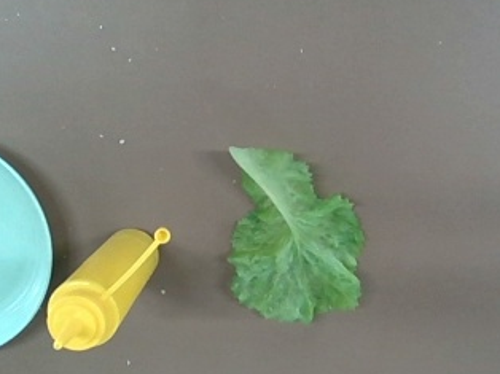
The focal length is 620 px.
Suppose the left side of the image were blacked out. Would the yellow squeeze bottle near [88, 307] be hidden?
yes
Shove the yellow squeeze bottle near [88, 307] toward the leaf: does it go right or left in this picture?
right
